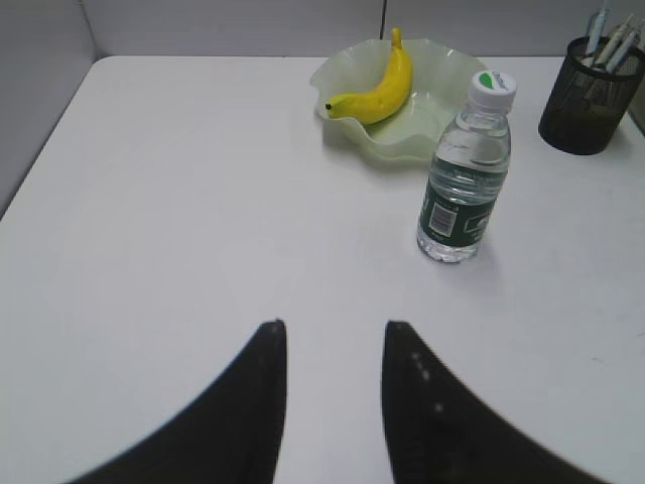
The spot at pixel x=45, y=193 sits 0.510 m from the camera.
Measured point to point, the spot at pixel x=45, y=193 and the spot at pixel x=501, y=105 are 0.441 m apart.
Comparing how far the spot at pixel x=345, y=158 and the spot at pixel x=576, y=35 are from the camera, the farther is the spot at pixel x=576, y=35.
As the crow flies, the spot at pixel x=161, y=352 to the spot at pixel x=345, y=158 is 0.282 m.
Looking at the spot at pixel x=501, y=105 and the spot at pixel x=173, y=258, the camera sits closer to the spot at pixel x=501, y=105.
